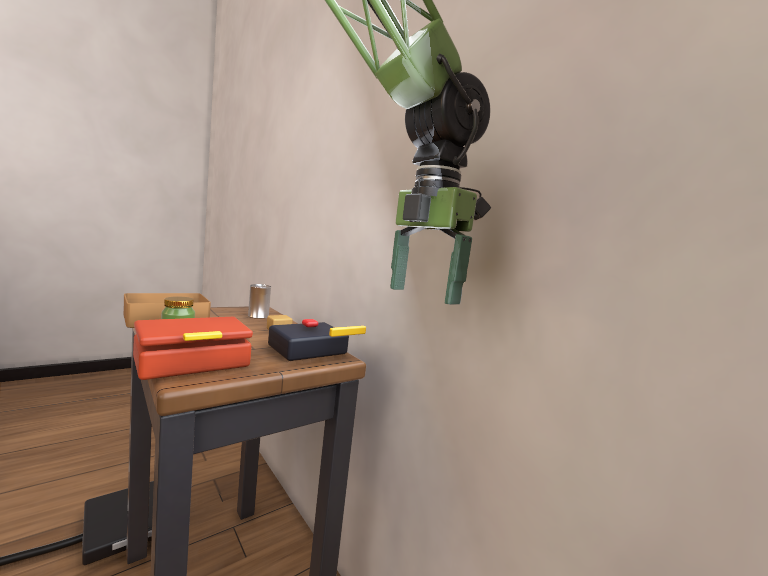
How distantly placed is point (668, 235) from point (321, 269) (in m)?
0.958

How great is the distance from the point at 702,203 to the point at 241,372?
754 mm

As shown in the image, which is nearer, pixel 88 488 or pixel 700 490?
pixel 700 490

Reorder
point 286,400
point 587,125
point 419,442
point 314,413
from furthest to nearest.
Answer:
point 419,442, point 314,413, point 286,400, point 587,125

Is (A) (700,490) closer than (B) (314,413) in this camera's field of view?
Yes

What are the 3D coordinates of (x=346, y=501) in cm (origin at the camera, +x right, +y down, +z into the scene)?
(-11.6, 65.9, 108.7)

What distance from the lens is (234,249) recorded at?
6.565 feet

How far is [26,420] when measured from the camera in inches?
66.54

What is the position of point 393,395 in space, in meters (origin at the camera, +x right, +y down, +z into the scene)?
(0.025, 0.281, 0.920)

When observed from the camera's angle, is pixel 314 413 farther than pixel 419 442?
No

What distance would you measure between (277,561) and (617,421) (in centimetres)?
114.1

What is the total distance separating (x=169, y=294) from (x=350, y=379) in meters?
0.587

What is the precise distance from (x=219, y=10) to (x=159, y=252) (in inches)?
64.63

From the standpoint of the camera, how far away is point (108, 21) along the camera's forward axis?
80.36 inches

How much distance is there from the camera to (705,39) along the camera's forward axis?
452 mm

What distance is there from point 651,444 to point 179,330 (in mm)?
760

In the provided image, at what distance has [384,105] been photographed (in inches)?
37.82

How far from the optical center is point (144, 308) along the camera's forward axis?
0.833m

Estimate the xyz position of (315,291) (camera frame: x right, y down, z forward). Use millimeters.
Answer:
(-244, 12, 1254)

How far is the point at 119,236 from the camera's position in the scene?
2248 mm

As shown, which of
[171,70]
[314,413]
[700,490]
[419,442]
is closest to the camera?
[700,490]

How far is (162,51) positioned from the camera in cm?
221.8

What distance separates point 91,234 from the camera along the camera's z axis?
7.092 ft
